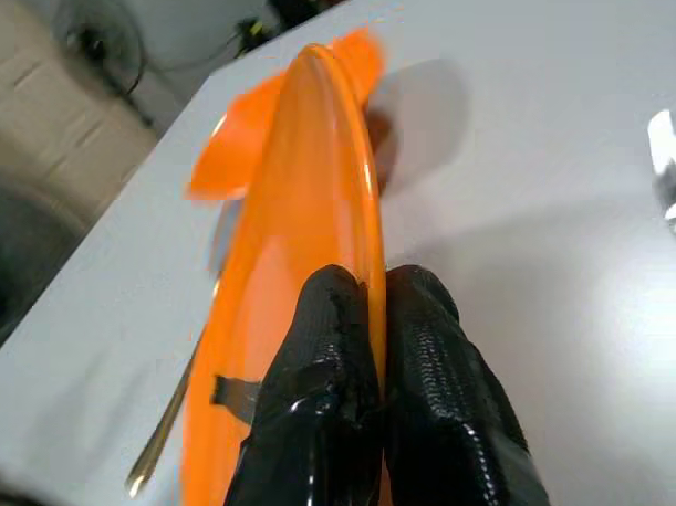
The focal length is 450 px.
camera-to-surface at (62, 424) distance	0.383 meters.
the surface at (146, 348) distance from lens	0.386 meters.
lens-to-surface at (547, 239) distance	0.223 meters.
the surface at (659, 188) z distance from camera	0.205 meters.
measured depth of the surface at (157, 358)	0.366 meters.
